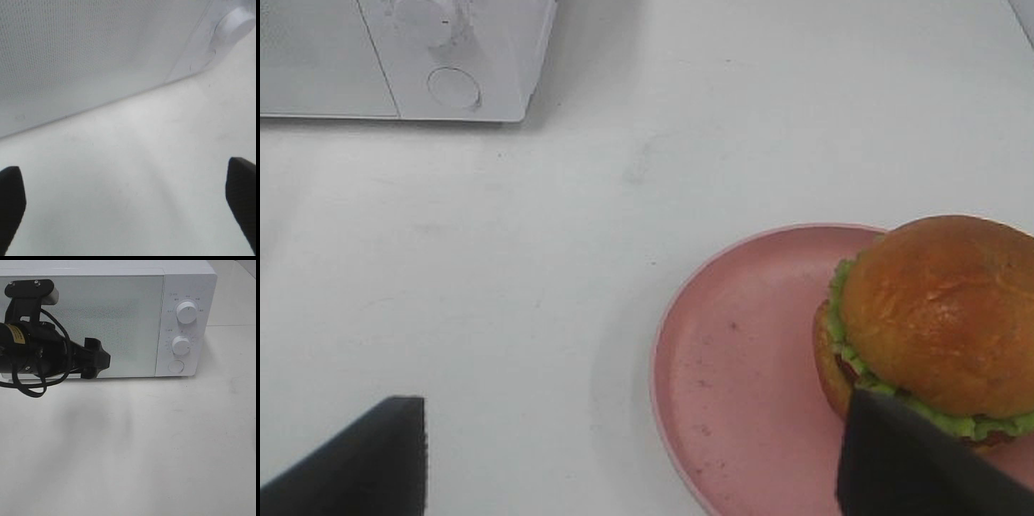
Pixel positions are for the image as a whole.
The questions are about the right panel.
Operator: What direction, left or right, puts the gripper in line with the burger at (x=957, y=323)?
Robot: Right.
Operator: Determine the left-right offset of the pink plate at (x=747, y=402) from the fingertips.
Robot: 0.067 m to the right.
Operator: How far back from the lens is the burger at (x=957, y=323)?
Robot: 0.294 m.
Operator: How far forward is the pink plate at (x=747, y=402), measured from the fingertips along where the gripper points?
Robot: 0.230 m.
